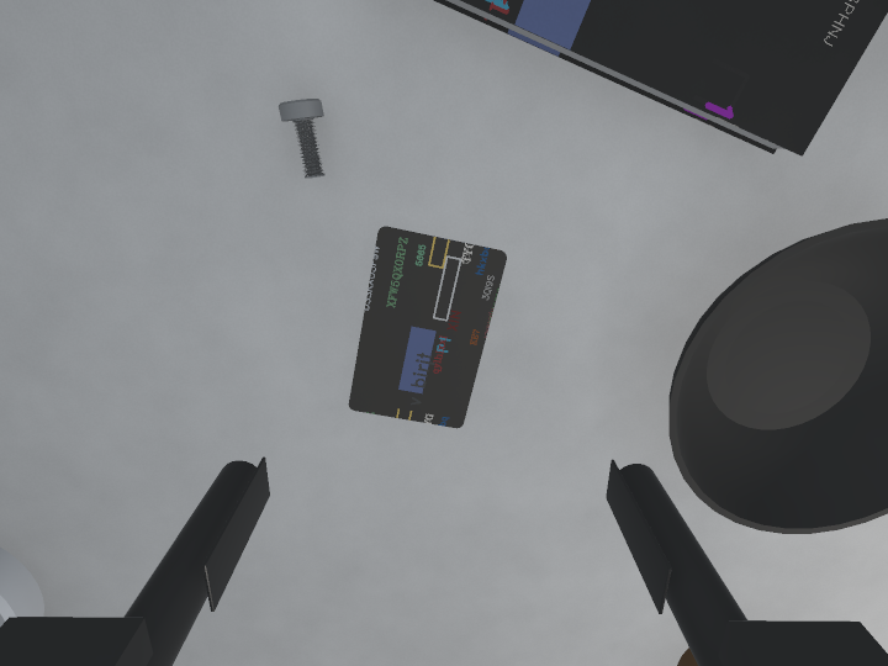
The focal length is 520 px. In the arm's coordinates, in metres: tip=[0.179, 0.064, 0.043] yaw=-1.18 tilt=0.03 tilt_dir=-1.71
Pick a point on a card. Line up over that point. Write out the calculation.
Card: at (424, 327)
Going straight down, the gripper lands at: (434, 329)
Gap right in the picture ≈ -0.004 m
Gap up in the picture ≈ 0.001 m
Picture right, in the arm's axes = (cos(yaw), sin(yaw)) = (cos(-1.18), sin(-1.18)) = (0.381, -0.925)
Picture up, in the arm's axes = (-sin(yaw), cos(yaw)) = (0.925, 0.381)
Move = gap right · picture right + gap up · picture up = -0.004 · (0.381, -0.925) + 0.001 · (0.925, 0.381) = (-0.001, 0.004) m
New position = tip + move = (0.179, 0.064) + (-0.001, 0.004) = (0.178, 0.068) m
Distance to move = √((-0.001)² + 0.004²) = 0.004 m
Lined up already (within 0.02 m)? 0.004 < 0.02, so yes
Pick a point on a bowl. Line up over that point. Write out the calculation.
Bowl: at (792, 389)
Going straight down, the gripper lands at: (434, 329)
Gap right in the picture ≈ 0.164 m
Gap up in the picture ≈ -0.027 m
Picture right, in the arm's axes = (cos(yaw), sin(yaw)) = (cos(-1.18), sin(-1.18)) = (0.381, -0.925)
Picture up, in the arm's axes = (-sin(yaw), cos(yaw)) = (0.925, 0.381)
Move = gap right · picture right + gap up · picture up = 0.164 · (0.381, -0.925) + (-0.027) · (0.925, 0.381) = (0.038, -0.162) m
New position = tip + move = (0.179, 0.064) + (0.038, -0.162) = (0.217, -0.098) m
Distance to move = √(0.038² + (-0.162)²) = 0.166 m
Lined up already (within 0.02 m)? 0.166 ≥ 0.02, so no
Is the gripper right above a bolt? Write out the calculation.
Bolt: at (302, 119)
Going straight down, the gripper lands at: (434, 329)
Gap right in the picture ≈ -0.048 m
Gap up in the picture ≈ 0.084 m
Picture right, in the arm's axes = (cos(yaw), sin(yaw)) = (cos(-1.18), sin(-1.18)) = (0.381, -0.925)
Picture up, in the arm's axes = (-sin(yaw), cos(yaw)) = (0.925, 0.381)
Move = gap right · picture right + gap up · picture up = -0.048 · (0.381, -0.925) + 0.084 · (0.925, 0.381) = (0.059, 0.076) m
New position = tip + move = (0.179, 0.064) + (0.059, 0.076) = (0.238, 0.140) m
Distance to move = √(0.059² + 0.076²) = 0.096 m
Lined up (within 0.02 m)? 0.096 ≥ 0.02, so no
